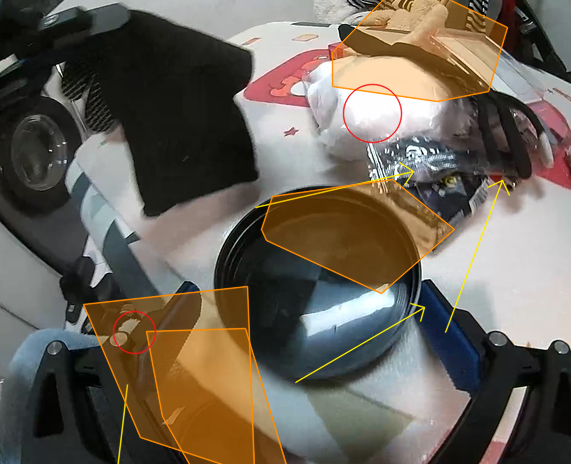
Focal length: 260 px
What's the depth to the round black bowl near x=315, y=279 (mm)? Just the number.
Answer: 125
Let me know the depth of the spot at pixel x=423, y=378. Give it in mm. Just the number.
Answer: 90
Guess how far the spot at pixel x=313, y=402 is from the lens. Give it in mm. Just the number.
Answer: 99
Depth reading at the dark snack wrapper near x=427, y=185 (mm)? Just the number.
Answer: 126
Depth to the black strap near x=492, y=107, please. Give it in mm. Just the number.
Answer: 106
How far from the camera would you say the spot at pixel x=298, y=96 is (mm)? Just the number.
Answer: 242
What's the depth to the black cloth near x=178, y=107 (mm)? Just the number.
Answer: 110
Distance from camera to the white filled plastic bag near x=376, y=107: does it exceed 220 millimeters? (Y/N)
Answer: N
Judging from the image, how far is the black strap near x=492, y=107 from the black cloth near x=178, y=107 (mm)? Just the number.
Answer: 175
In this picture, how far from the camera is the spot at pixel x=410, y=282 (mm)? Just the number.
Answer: 108
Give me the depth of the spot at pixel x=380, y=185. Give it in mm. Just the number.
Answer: 130
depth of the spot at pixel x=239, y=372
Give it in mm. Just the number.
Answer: 116
